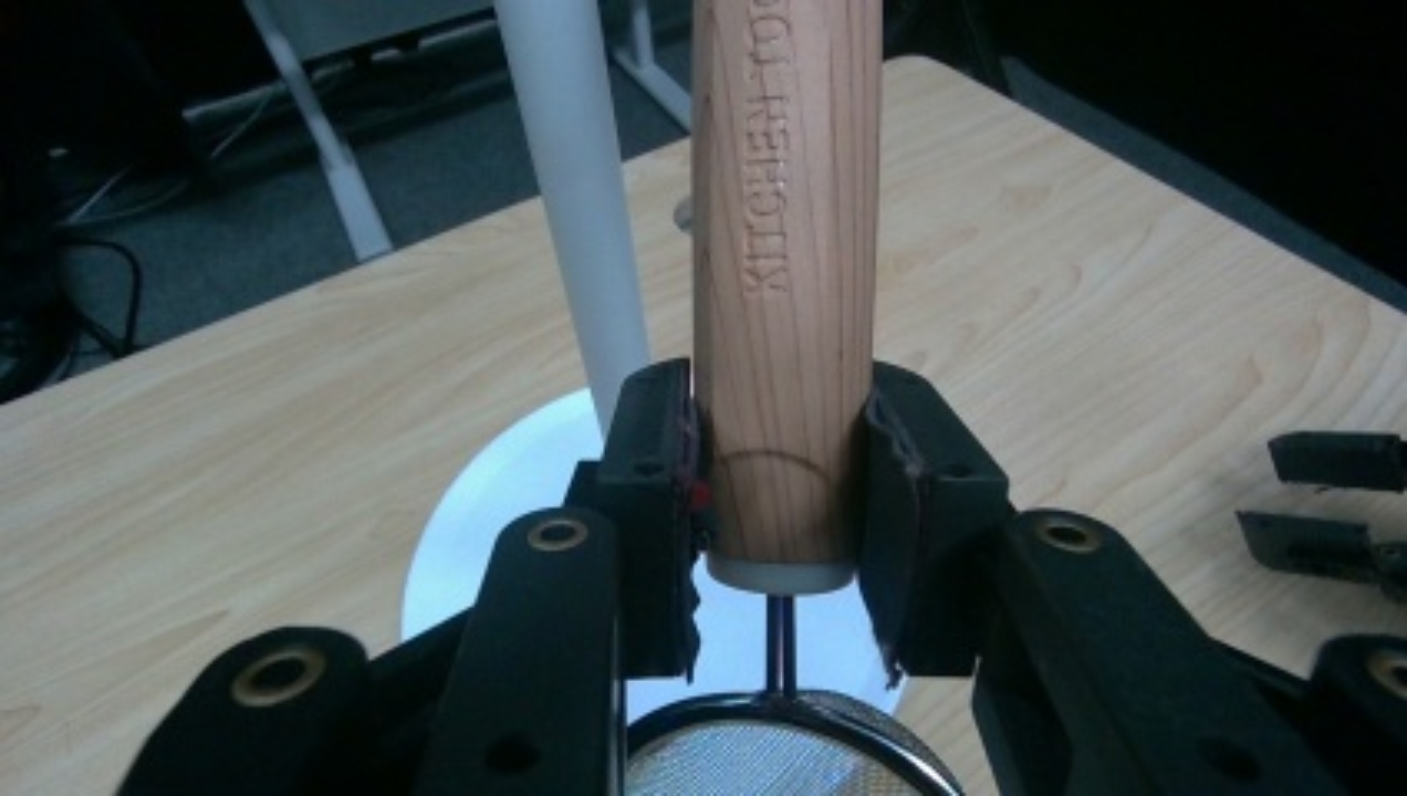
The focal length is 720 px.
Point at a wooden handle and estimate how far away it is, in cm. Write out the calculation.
Location: (784, 51)
Edges: (695, 296), (871, 296)
Size in the image = 871 − 695 = 176 px
Physical size ≈ 2.3 cm
Depth = focal length × physical size ÷ size in the image = 720 × 2.3 ÷ 176 = 9.4 cm
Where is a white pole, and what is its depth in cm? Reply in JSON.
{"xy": [555, 41], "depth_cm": 14.5}
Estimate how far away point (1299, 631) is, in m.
0.276
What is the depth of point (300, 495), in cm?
34.0
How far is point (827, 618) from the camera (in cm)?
28.1
